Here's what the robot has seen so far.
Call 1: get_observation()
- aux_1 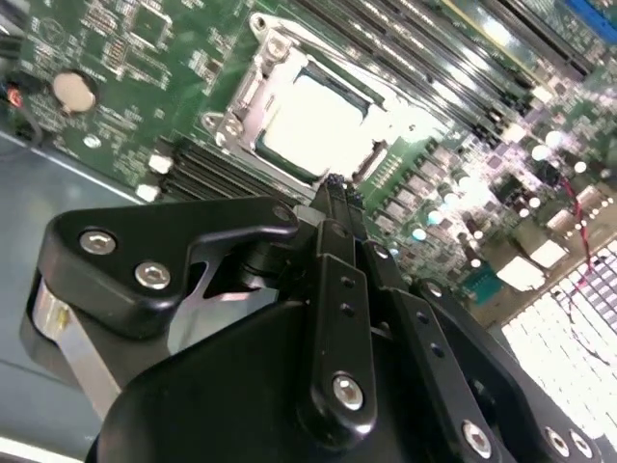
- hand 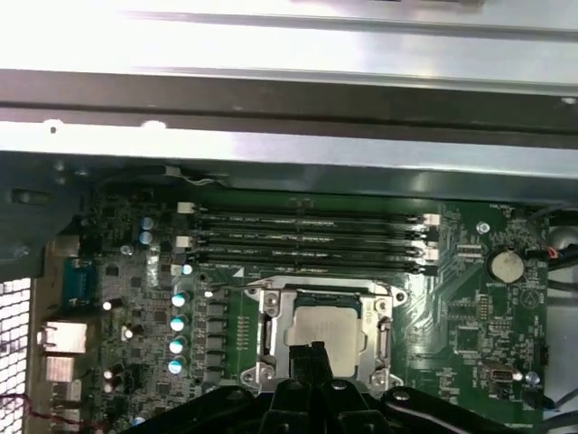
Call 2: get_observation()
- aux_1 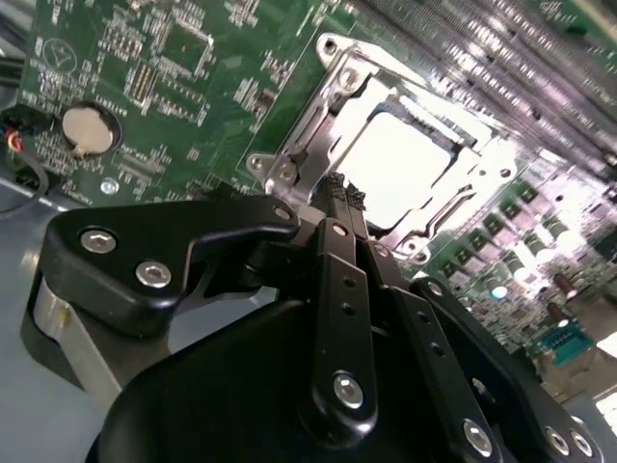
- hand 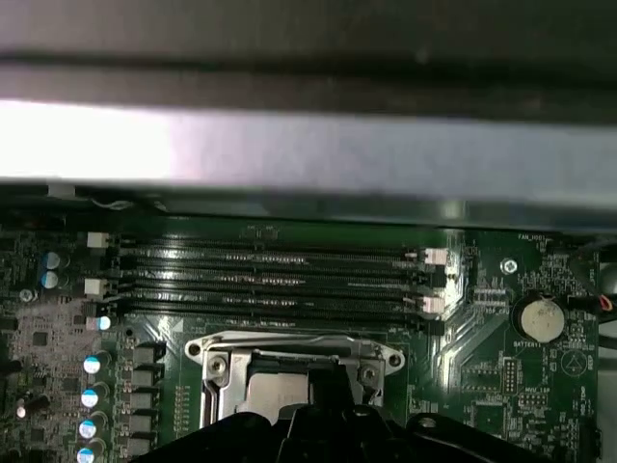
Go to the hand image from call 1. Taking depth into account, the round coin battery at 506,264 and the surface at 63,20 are 34.3 centimeters apart.
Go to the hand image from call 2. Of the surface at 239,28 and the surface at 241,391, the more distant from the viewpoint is the surface at 241,391.
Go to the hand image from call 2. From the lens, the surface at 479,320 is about 17.9 centimeters away.
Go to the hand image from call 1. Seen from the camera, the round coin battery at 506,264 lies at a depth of 22.3 centimeters.
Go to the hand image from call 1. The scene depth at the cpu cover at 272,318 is 22.4 centimeters.
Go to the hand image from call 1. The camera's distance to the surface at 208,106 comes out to 8.0 centimeters.
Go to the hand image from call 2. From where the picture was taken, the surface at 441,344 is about 17.9 centimeters away.
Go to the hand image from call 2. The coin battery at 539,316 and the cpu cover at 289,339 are 11.5 centimeters apart.
